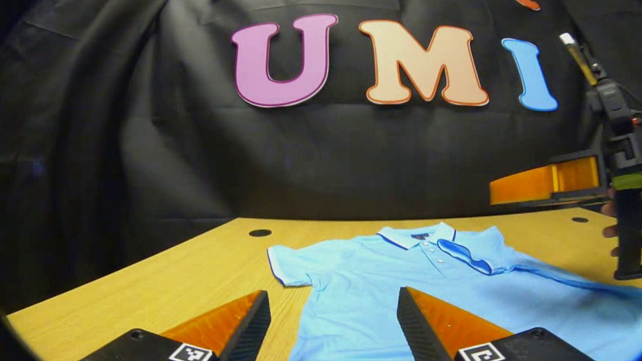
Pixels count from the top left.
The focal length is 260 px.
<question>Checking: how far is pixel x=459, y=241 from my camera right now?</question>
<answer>About 0.403 m.</answer>
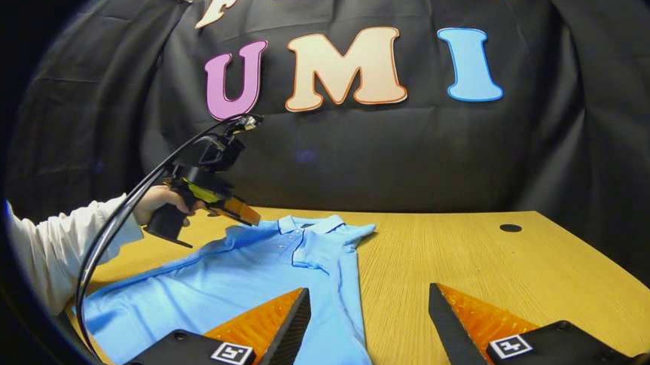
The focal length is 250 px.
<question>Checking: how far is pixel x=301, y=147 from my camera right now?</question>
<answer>About 0.739 m.</answer>
